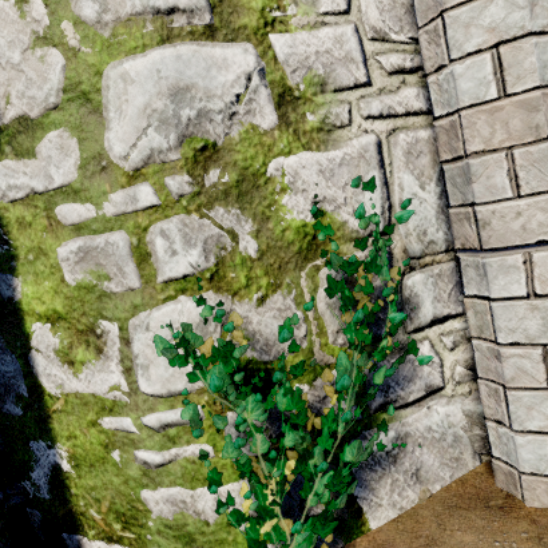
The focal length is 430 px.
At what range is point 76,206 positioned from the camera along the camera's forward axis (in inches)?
87.5

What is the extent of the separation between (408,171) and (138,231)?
1617 mm

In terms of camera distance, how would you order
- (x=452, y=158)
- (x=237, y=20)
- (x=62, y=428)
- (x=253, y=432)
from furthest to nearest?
(x=62, y=428) → (x=452, y=158) → (x=237, y=20) → (x=253, y=432)

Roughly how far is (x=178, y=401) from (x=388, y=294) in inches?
49.2

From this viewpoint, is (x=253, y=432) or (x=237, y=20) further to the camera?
(x=237, y=20)

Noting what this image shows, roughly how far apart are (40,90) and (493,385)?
3.00 meters

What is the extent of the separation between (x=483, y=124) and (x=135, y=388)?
2.28 metres

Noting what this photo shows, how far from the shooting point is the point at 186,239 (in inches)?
86.7

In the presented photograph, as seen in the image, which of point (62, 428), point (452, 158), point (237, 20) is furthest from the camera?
point (62, 428)

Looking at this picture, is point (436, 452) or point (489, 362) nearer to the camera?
point (489, 362)

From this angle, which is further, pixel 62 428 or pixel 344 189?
pixel 62 428

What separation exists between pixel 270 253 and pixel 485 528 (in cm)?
189

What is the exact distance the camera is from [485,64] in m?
2.21

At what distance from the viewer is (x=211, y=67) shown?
2.16 metres

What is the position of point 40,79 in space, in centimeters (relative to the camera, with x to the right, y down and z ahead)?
(-127, -106, 213)

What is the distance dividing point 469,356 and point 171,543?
2112mm

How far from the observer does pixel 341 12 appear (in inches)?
95.1

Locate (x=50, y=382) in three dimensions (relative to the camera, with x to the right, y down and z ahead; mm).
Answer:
(-1465, 708, 2639)

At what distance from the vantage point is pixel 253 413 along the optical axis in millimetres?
2003

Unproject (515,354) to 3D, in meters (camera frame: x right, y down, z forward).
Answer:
(1.24, 0.42, 2.46)

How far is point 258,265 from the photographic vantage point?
233cm

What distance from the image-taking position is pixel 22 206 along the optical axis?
2397mm

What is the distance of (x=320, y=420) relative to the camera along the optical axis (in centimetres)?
221
